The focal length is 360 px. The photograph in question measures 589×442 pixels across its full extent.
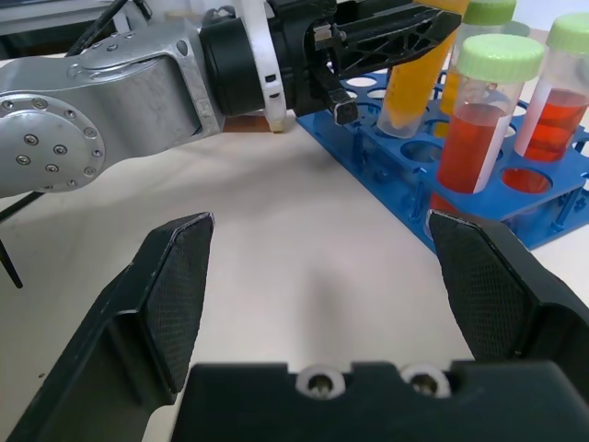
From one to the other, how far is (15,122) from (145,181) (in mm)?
146

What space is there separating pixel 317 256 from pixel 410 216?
6.7 cm

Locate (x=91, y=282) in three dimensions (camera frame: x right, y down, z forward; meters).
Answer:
(-0.119, 0.037, 0.215)

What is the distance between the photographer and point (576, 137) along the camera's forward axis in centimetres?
23.1

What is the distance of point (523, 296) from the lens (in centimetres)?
6.4

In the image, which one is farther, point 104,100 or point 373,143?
point 373,143

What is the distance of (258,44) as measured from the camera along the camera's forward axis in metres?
0.17

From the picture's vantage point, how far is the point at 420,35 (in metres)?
0.18

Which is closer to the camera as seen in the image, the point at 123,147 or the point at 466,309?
the point at 466,309

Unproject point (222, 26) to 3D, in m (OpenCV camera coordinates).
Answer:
(-0.033, -0.094, 0.174)

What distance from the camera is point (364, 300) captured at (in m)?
0.20

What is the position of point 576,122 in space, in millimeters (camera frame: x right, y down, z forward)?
(159, -55, 201)

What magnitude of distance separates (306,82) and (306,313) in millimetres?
120

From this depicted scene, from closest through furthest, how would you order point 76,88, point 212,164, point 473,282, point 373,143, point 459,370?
point 459,370, point 473,282, point 76,88, point 373,143, point 212,164

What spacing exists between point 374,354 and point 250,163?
19.2 centimetres

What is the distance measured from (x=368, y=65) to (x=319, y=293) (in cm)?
12.2

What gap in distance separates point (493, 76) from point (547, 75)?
0.06 m

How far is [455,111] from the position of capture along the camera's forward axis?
0.18 metres

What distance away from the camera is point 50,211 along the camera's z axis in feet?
0.89

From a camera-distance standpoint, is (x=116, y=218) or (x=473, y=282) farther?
(x=116, y=218)

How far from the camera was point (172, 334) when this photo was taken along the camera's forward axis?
0.233 ft

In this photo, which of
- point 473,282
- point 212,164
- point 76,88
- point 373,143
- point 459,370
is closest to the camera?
point 459,370

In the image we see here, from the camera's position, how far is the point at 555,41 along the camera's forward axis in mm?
181
